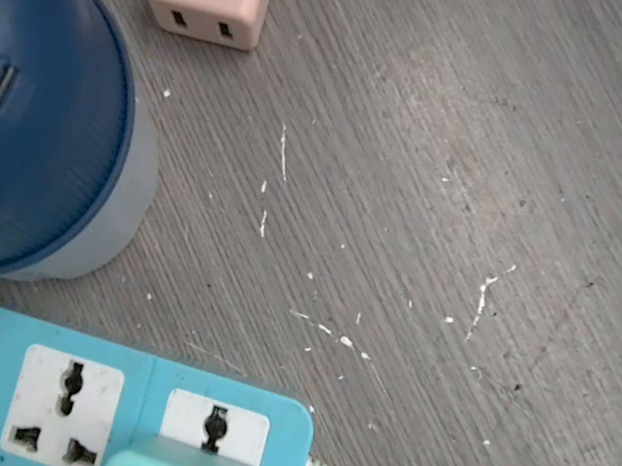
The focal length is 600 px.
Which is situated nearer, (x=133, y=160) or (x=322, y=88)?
(x=133, y=160)

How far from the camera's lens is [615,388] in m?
0.220

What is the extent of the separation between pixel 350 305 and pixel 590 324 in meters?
0.086

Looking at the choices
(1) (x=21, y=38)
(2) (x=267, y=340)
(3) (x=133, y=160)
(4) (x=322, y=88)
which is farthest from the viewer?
(4) (x=322, y=88)

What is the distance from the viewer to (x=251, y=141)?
23.2 cm

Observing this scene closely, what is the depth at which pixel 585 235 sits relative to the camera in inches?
9.08

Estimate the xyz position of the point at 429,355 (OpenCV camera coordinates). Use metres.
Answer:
(0.043, 0.043, 0.219)

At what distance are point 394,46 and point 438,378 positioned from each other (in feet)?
0.391

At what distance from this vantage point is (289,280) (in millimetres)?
222

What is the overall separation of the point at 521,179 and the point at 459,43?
0.179 ft

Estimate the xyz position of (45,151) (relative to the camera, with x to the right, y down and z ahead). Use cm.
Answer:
(-5.9, -1.7, 12.9)

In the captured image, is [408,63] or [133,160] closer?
[133,160]

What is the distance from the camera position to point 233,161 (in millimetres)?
230

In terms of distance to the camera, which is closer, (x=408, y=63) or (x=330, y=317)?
(x=330, y=317)

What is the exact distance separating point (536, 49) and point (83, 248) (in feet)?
0.596

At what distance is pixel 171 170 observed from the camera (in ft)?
0.749

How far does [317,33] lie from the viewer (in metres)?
0.242

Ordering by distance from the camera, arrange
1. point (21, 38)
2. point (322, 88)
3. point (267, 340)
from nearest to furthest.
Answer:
point (21, 38)
point (267, 340)
point (322, 88)

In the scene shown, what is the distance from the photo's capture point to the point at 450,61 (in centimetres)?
24.2

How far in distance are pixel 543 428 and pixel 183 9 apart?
190mm

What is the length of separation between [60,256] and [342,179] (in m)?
0.109

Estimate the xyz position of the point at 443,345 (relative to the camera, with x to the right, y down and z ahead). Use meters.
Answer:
(0.048, 0.039, 0.220)

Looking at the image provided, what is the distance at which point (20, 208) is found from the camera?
0.132m
